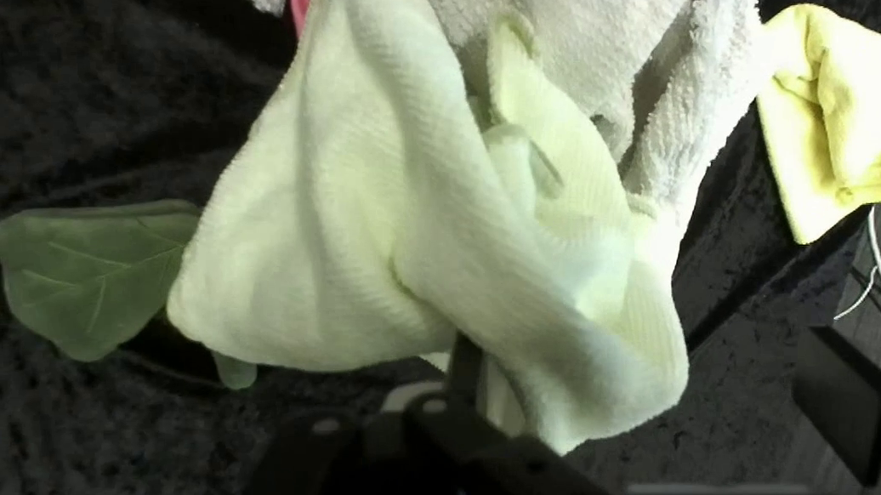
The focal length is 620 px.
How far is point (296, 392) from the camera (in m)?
0.336
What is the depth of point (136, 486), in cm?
30.9
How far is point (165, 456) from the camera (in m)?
0.313
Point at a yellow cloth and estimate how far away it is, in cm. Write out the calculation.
Position in the image: (870, 116)
Edge pixels: (841, 219), (848, 19)
Apparent size = sqrt((848 - 841)^2 + (219 - 19)^2) = 200 px
Real size: about 15.0 cm
Depth = focal length * real size / apparent size = 620 * 15.0 / 200 = 46.5 cm
